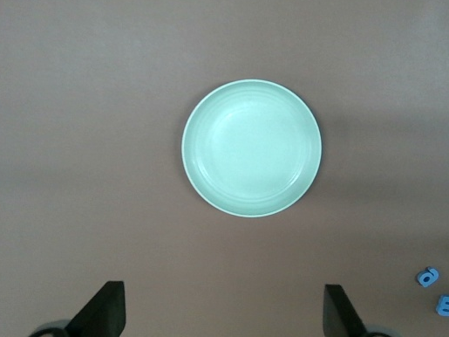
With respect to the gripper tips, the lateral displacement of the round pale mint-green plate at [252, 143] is 19 millimetres to the right.
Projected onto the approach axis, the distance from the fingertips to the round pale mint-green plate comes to 345 millimetres.
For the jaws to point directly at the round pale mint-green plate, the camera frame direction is up.
